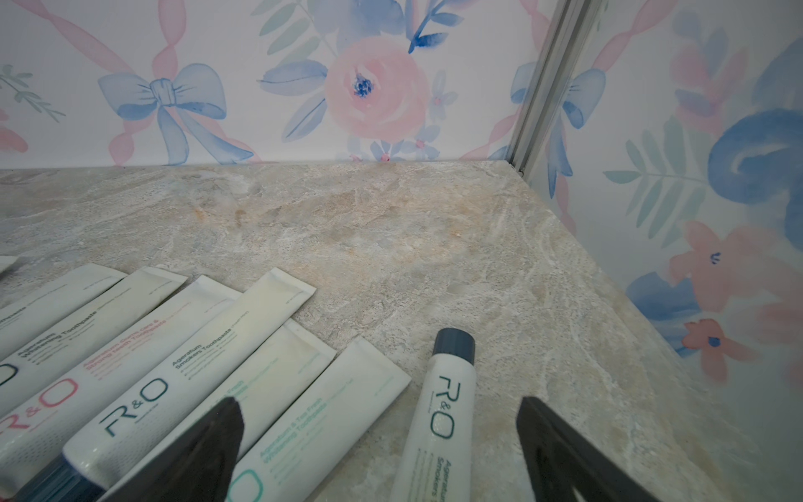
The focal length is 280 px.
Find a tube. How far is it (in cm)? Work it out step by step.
Pixel: (310, 438)
Opposite edges: (287, 410), (340, 459)
Span in the image = sqrt((340 - 287)^2 + (459 - 410)^2) = 72 px
Physical span: about 3.9 cm
Distance = focal length * physical span / span in the image = 280 * 3.9 / 72 = 15.2 cm
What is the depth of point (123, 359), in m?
0.178
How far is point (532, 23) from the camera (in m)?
0.366
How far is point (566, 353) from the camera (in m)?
0.217
